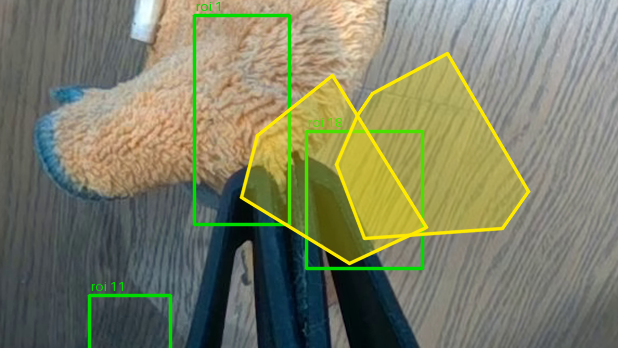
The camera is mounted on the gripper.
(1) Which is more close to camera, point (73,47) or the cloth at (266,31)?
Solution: the cloth at (266,31)
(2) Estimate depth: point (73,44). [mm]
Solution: 418 mm
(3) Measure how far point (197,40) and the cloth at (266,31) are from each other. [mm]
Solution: 17 mm
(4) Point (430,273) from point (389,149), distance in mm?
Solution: 98 mm
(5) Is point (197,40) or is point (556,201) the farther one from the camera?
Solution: point (556,201)
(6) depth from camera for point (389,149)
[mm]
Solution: 457 mm
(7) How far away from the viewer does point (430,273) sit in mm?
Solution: 492 mm
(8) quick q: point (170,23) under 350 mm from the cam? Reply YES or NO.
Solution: YES
